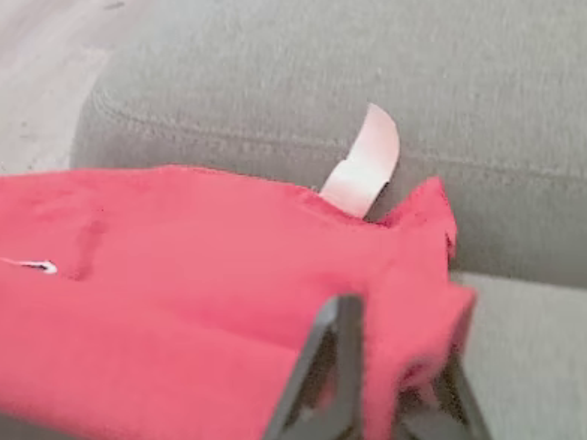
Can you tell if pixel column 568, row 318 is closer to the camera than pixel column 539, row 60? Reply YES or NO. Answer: YES.
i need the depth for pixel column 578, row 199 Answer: Roughly 34.7 cm.
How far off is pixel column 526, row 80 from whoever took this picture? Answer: Roughly 37.9 cm.
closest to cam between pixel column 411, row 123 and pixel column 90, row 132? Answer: Pixel column 411, row 123.
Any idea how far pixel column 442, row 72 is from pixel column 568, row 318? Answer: Roughly 18.4 cm.
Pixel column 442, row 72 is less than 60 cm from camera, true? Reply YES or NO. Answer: YES.
